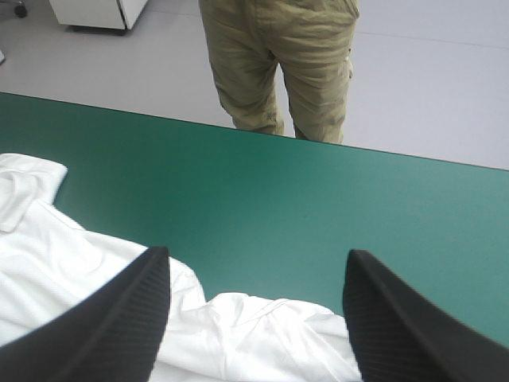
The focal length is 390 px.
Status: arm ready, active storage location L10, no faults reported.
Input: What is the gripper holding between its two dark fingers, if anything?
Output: Nothing, the fingers are apart
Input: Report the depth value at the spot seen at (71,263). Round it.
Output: Approx. 46 centimeters.
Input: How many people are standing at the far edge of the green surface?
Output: One
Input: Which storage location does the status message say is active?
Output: L10
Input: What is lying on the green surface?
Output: A crumpled white cloth
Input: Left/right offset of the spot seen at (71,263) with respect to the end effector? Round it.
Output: Left by 22 centimeters.
